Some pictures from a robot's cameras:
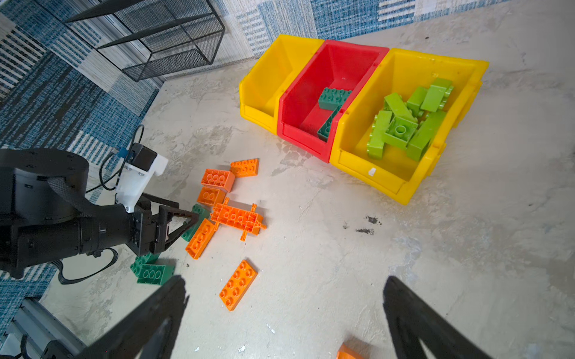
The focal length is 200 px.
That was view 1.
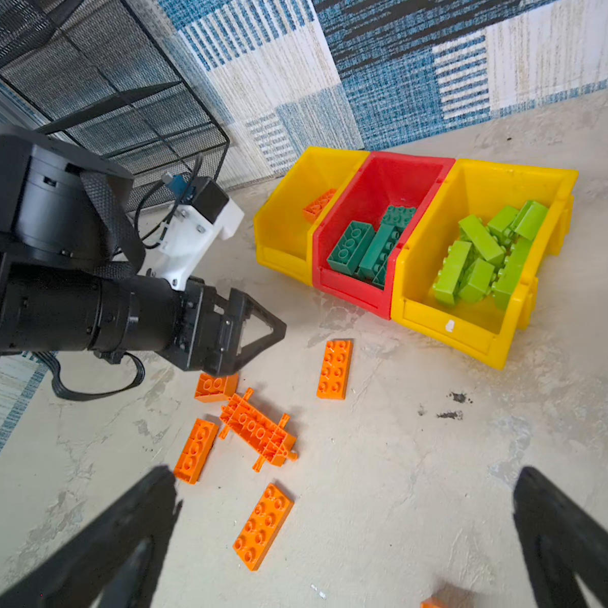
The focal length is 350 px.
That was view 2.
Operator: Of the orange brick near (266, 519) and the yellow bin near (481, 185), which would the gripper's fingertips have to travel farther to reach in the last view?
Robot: yellow bin
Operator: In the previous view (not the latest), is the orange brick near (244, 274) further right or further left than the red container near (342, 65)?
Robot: left
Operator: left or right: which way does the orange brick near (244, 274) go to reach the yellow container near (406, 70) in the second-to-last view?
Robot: right
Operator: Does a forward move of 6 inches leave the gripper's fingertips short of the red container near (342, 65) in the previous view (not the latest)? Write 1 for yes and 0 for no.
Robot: 1
